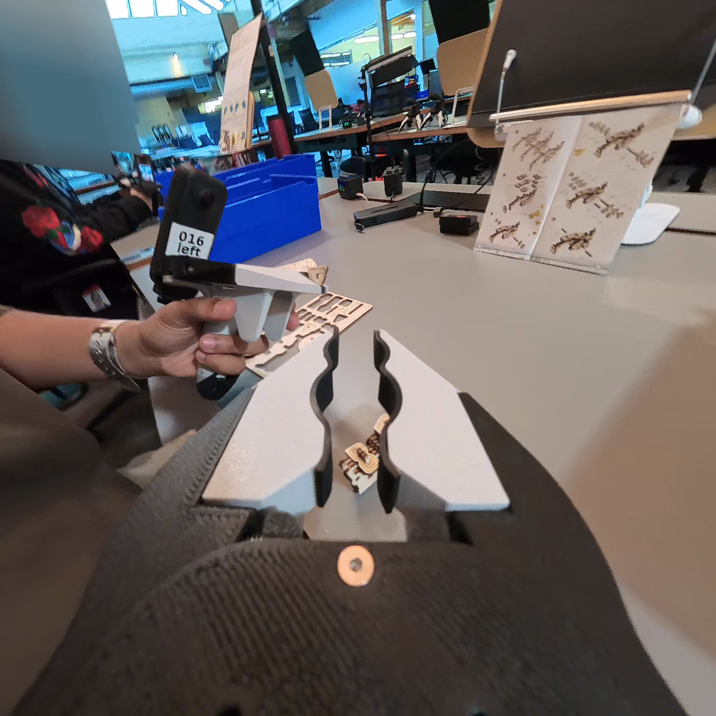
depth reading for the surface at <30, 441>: 205 mm.
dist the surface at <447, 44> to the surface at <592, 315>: 2017 mm.
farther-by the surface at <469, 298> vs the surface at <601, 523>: 198 mm.
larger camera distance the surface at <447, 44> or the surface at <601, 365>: The surface at <447, 44>.
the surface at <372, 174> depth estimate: 2358 mm.
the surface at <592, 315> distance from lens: 309 mm.
